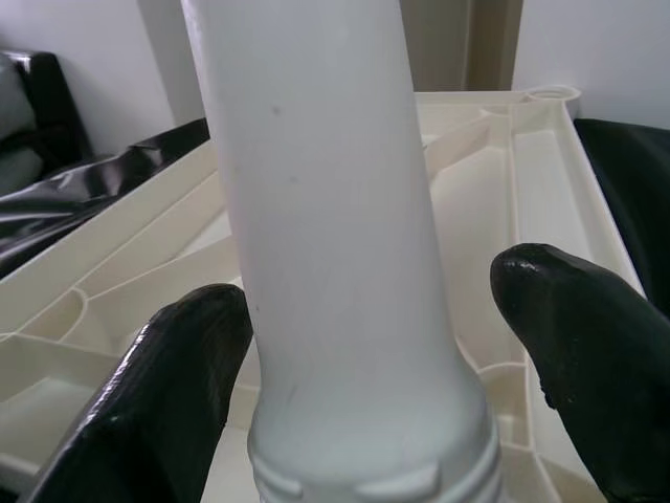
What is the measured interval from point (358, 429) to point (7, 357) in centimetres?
17.3

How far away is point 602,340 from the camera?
0.066 m

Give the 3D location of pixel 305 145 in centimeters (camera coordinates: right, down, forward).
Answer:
(-0.5, -1.6, 6.8)

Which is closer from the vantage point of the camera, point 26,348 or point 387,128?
point 387,128

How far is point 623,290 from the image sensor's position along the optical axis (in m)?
0.068

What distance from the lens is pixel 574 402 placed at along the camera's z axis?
2.87 inches

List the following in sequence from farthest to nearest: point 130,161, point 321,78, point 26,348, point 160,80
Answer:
point 160,80 → point 130,161 → point 26,348 → point 321,78

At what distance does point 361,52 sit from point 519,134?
0.398 meters

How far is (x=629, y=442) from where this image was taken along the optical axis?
0.201 feet

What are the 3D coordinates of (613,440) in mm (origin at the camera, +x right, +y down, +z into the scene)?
(43, 30, 64)

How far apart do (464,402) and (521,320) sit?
2.4cm

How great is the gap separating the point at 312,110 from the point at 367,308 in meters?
0.034

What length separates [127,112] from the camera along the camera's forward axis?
79.7 centimetres

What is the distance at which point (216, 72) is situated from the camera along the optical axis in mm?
71

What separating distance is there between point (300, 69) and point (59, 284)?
203 mm

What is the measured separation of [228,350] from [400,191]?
4.4cm

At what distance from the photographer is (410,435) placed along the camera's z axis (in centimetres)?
6.9

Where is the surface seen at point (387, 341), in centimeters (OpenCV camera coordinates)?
(0.9, 1.6, 7.2)

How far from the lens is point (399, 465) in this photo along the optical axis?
0.068 meters

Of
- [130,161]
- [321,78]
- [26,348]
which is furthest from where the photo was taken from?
[130,161]

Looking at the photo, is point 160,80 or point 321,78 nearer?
point 321,78

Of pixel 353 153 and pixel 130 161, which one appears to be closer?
pixel 353 153

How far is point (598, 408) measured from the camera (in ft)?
0.219
